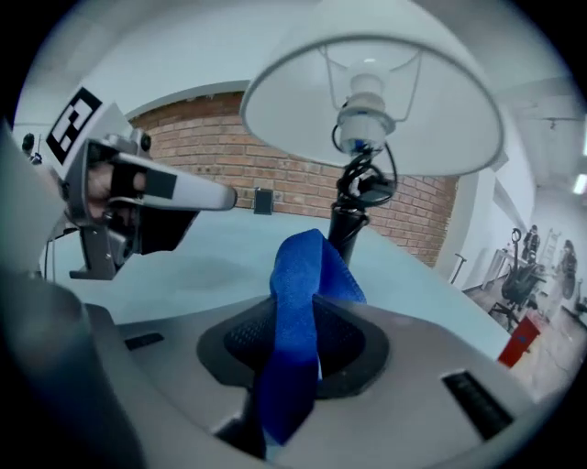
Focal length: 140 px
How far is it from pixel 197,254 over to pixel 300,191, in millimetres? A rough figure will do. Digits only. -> 617
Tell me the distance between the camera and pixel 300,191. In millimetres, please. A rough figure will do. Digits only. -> 773
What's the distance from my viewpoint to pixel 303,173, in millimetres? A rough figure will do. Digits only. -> 742
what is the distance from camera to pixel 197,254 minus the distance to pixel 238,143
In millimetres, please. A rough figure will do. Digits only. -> -402
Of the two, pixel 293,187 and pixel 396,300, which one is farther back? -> pixel 293,187
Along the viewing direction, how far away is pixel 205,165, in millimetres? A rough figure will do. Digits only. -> 713
